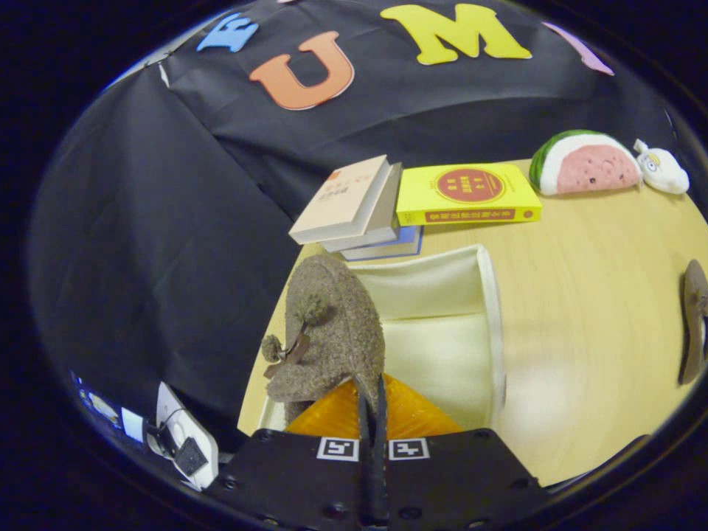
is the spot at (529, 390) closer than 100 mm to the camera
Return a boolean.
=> false
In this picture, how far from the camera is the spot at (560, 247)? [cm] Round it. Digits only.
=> 29
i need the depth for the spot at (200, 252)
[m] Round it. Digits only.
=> 0.71
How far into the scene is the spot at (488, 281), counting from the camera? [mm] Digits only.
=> 162
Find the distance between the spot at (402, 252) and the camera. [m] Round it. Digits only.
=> 0.44
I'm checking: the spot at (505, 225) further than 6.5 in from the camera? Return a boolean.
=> true
